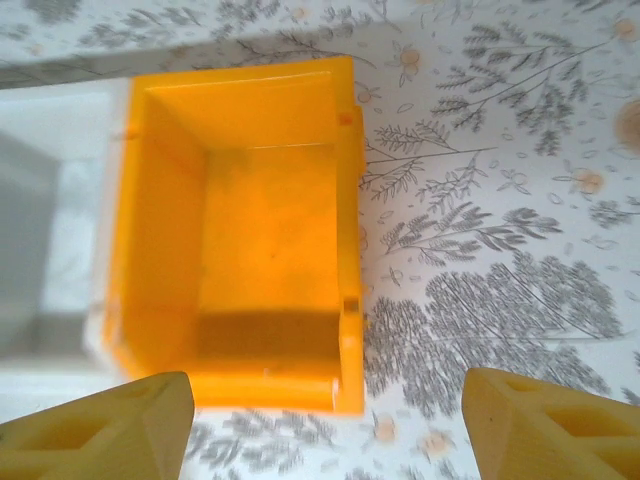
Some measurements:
Input: Estimate, in the real 3D scene, the distance from point (56, 137) to point (530, 187). (in centimeters) Reply in plain English.
Output: approx 31.7 cm
Input: Estimate, in the real 3D scene, the distance from point (61, 151) to point (430, 438). (in centimeters) Reply in plain English.
Output: approx 31.9 cm
Input: Estimate, in the real 3D scene, the distance from point (96, 309) to point (35, 228). (in centimeters) Reply in plain English.
Output: approx 13.3 cm
Input: Which is closer to where the photo was taken from, point (61, 151) or point (96, 309)? Reply in plain English.
Output: Point (96, 309), by the look of it.
